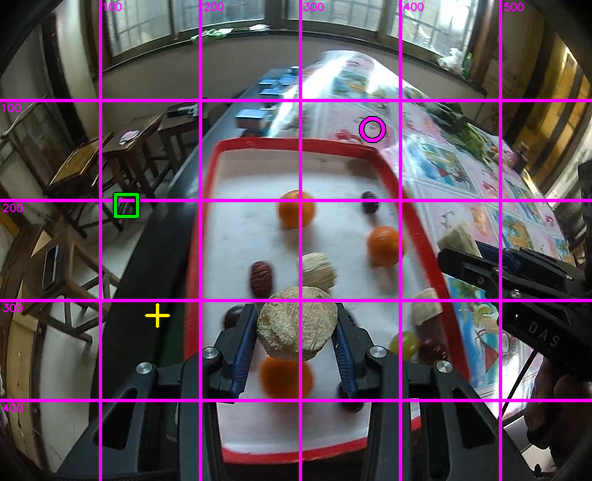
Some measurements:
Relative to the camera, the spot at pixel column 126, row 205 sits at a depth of 119.3 cm.
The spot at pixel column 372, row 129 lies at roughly 32.8 cm from the camera.
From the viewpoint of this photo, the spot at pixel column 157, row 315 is 16.4 cm away.
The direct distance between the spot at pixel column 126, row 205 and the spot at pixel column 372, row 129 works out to 151.2 cm.
